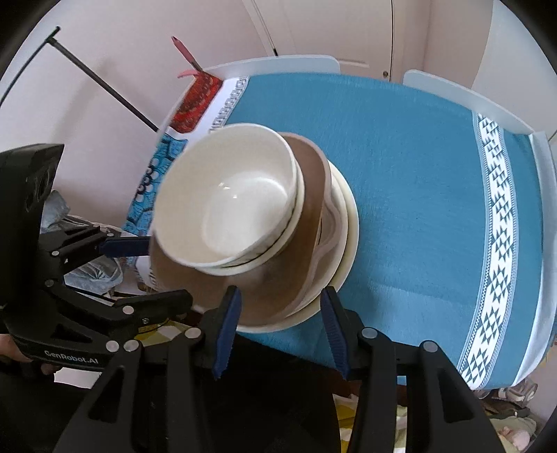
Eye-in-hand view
the blue woven tablecloth @ (418, 174) z-depth (cm): 18.6
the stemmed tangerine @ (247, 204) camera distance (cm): No stemmed tangerine in this image
